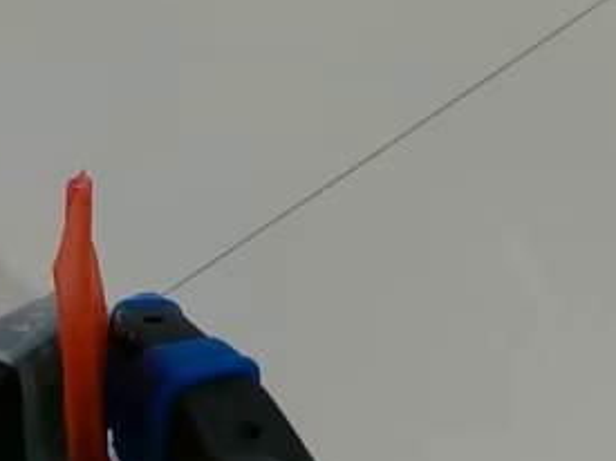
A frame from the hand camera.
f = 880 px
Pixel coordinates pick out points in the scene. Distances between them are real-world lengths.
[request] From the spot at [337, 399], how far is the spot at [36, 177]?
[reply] 14.3 centimetres
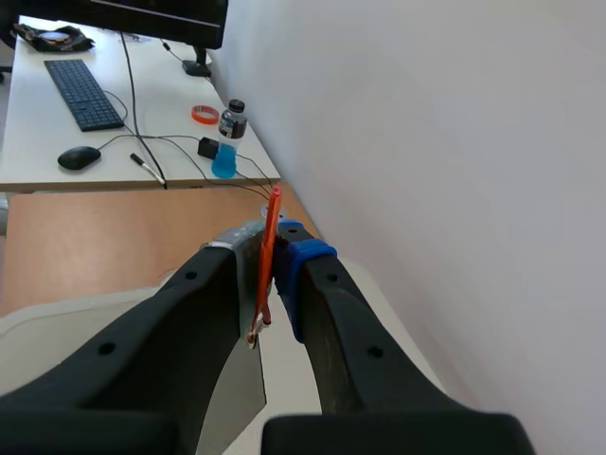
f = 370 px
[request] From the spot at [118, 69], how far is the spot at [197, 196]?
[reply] 67.5 centimetres
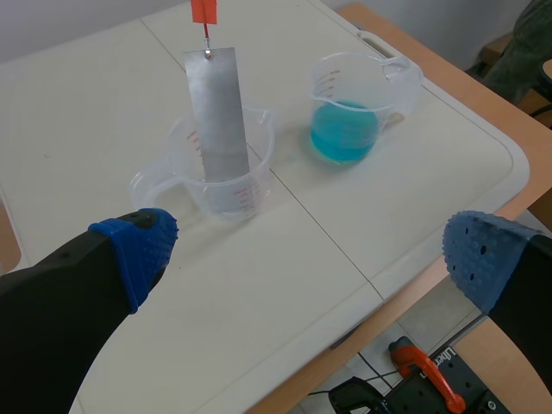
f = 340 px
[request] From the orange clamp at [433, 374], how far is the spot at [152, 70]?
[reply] 56.7 centimetres
